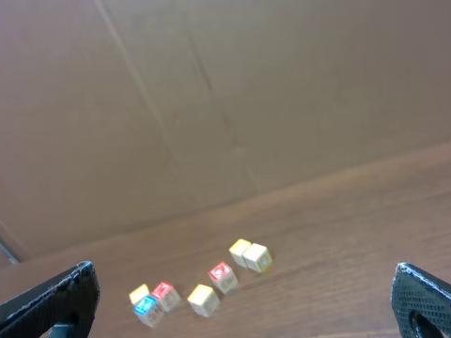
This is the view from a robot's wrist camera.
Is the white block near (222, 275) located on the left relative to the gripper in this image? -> yes
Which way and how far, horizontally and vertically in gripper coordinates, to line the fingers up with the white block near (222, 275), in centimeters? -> left 3 / down 27
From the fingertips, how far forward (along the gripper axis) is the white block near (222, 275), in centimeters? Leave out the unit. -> 28
